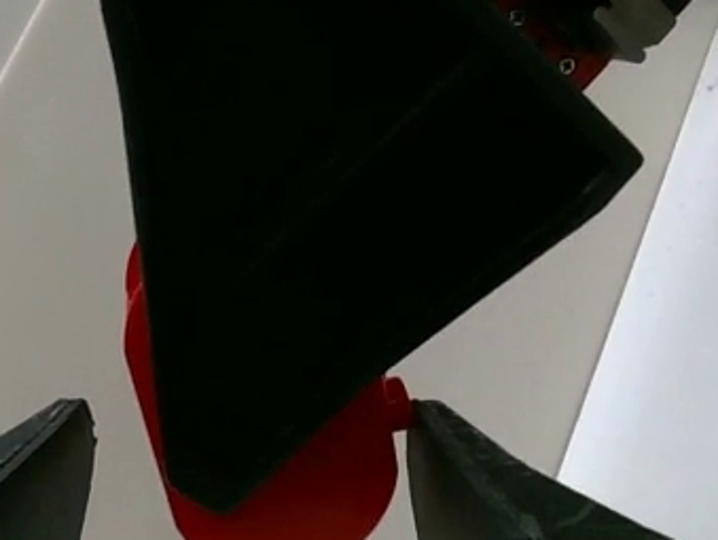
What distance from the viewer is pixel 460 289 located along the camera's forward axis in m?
0.11

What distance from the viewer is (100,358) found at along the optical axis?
1.894 ft

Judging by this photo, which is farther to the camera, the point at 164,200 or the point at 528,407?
the point at 528,407

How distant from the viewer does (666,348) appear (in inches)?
27.10

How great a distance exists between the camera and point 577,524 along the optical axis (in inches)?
3.47

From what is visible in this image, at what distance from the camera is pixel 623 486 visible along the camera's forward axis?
0.65 meters

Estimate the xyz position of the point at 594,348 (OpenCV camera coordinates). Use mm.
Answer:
(205, 70, 750)

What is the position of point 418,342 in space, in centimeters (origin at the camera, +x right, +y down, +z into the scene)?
(0.8, 1.0, 11.6)

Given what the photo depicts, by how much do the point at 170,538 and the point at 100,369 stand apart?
13.4 cm

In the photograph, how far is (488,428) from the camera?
69.8cm

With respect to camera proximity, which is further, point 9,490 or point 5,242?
point 5,242

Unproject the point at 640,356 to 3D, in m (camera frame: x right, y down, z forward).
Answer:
(0.232, 0.073, 0.709)

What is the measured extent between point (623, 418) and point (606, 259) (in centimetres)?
15.1

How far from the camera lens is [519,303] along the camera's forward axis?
0.72 metres

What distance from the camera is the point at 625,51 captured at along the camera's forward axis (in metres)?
0.11

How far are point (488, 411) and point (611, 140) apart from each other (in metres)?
0.62

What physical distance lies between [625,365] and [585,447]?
0.08 metres

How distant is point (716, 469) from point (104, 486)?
42.7cm

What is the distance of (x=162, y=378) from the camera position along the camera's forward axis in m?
0.12

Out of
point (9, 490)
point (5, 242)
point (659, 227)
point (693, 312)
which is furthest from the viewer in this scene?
point (659, 227)

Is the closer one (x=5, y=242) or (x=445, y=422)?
(x=445, y=422)

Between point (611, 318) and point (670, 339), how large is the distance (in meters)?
0.08

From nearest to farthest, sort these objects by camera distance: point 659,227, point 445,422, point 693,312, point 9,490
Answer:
point 9,490 < point 445,422 < point 693,312 < point 659,227
